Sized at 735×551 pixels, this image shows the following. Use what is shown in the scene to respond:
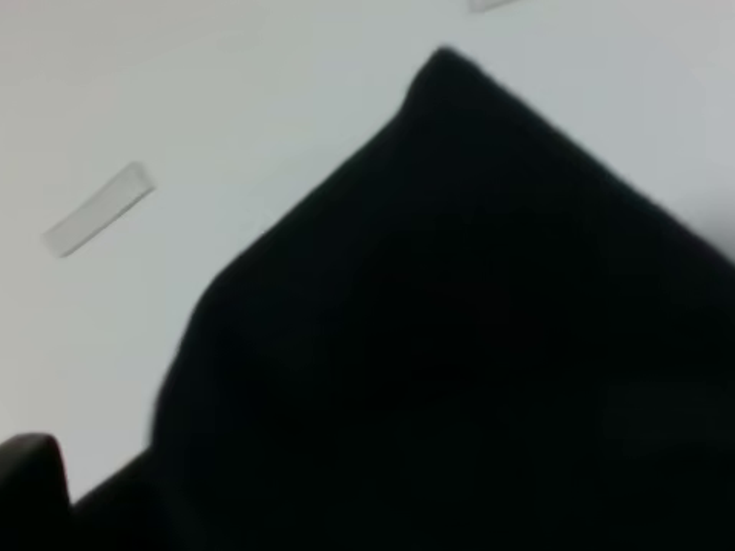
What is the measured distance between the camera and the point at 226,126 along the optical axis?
0.878 ft

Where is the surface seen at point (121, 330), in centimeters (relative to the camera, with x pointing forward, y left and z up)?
(23.7, 6.1, -1.4)

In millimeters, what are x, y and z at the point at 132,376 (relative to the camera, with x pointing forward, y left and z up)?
(228, 56, -24)

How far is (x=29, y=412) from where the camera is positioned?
23.2 cm

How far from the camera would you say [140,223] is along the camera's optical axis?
0.841 ft

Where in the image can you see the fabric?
(450, 80)

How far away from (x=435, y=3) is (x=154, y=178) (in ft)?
0.313

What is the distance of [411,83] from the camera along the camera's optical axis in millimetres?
253

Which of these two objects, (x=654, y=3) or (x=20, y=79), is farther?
(x=20, y=79)

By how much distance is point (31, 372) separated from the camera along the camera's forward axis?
0.239 m

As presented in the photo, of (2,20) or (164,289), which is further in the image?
(2,20)

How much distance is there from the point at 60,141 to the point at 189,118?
1.66 inches

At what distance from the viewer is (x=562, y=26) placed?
0.826 ft

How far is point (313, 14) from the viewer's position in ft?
0.931

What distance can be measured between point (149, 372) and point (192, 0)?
138 millimetres

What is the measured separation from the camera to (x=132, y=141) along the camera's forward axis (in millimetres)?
276

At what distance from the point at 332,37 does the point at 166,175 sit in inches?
2.49
